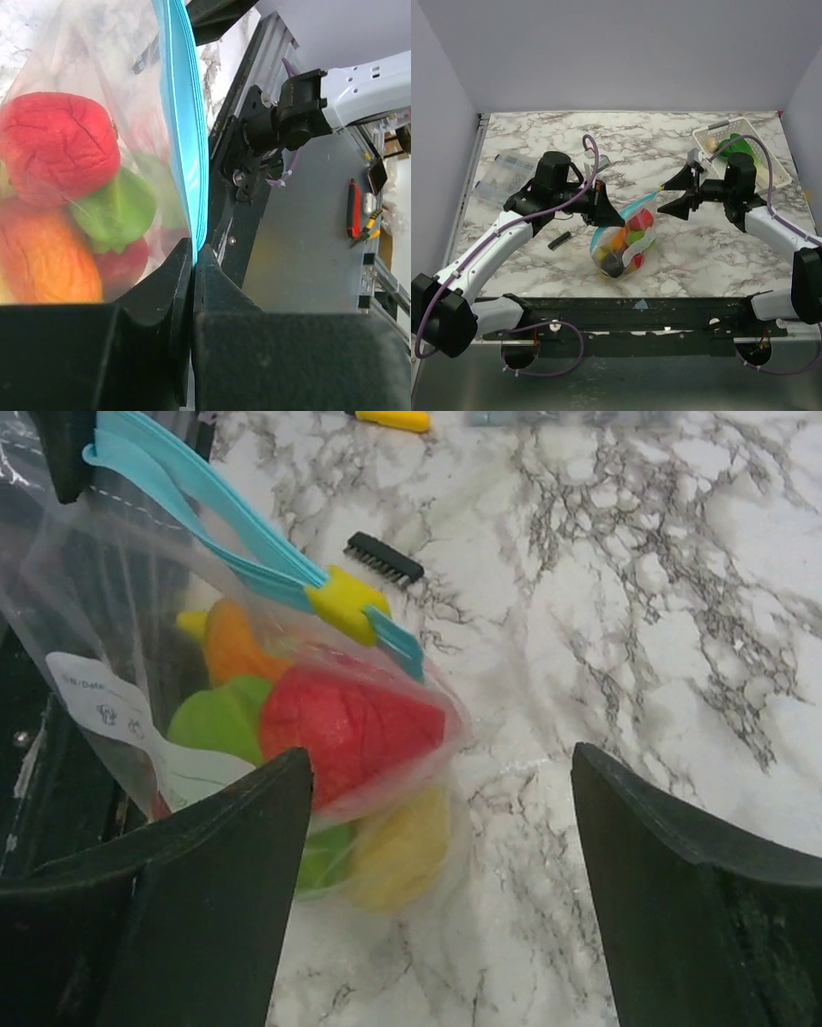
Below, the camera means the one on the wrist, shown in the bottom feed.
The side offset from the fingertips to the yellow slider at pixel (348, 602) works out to 15 millimeters to the left.
